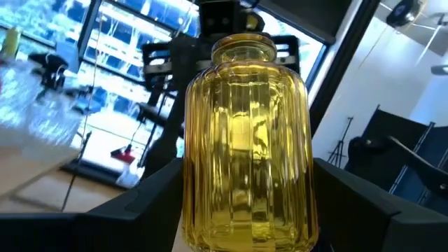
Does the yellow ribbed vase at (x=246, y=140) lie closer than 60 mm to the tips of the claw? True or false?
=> true
